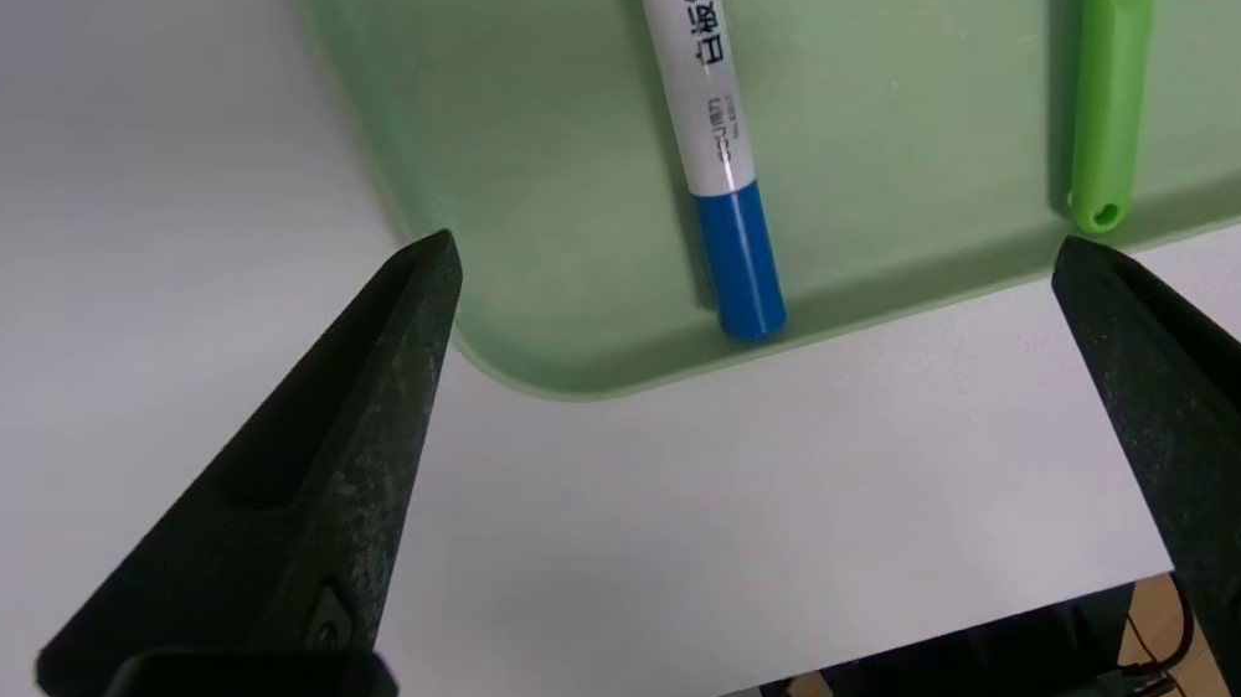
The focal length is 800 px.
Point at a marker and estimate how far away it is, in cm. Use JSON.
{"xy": [752, 287], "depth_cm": 18.9}
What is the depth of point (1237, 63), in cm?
19.4
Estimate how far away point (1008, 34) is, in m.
0.184
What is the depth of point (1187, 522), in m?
0.090
